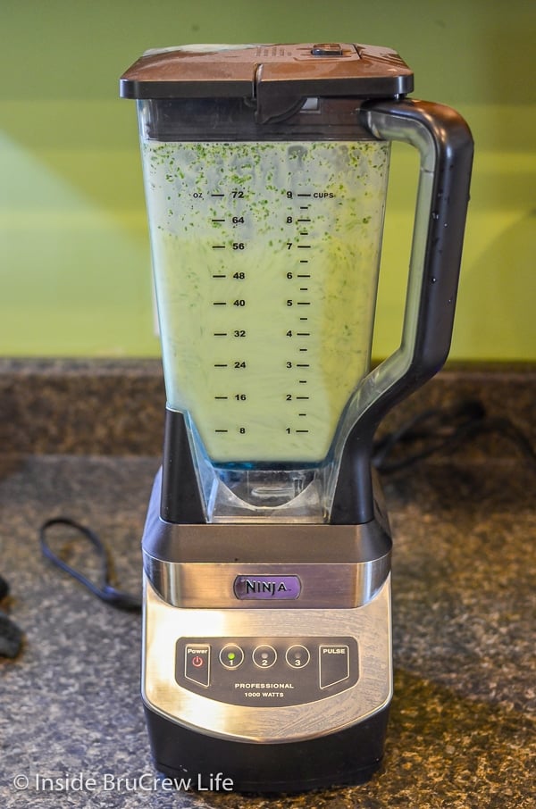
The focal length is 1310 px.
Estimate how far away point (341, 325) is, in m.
0.781
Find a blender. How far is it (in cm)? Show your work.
Pixel: (281, 396)
Edge pixels: (260, 788), (297, 48)
Size in pixels = sqrt((297 - 260)**2 + (788 - 48)**2) = 741 px
Real size ~ 44.8 cm
Depth = focal length * real size / size in pixels = 1310 * 44.8 / 741 = 79.2 cm
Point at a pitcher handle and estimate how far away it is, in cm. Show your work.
Pixel: (424, 285)
Edge pixels: (364, 521), (446, 106)
Size in pixels = sqrt((446 - 364)**2 + (521 - 106)**2) = 423 px
Real size ~ 22.9 cm
Depth = focal length * real size / size in pixels = 1310 * 22.9 / 423 = 70.9 cm
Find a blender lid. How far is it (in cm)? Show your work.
Pixel: (267, 74)
Edge pixels: (120, 79), (412, 71)
Size in pixels = sqrt((412 - 120)**2 + (79 - 71)**2) = 292 px
Real size ~ 15.9 cm
Depth = focal length * real size / size in pixels = 1310 * 15.9 / 292 = 71.3 cm
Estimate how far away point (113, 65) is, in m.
1.033
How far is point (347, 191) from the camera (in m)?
0.746
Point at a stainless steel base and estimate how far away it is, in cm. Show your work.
Pixel: (271, 627)
Edge pixels: (142, 668), (390, 668)
Size in pixels = 390 - 142 = 248 px
Real size ~ 15.2 cm
Depth = focal length * real size / size in pixels = 1310 * 15.2 / 248 = 80.3 cm
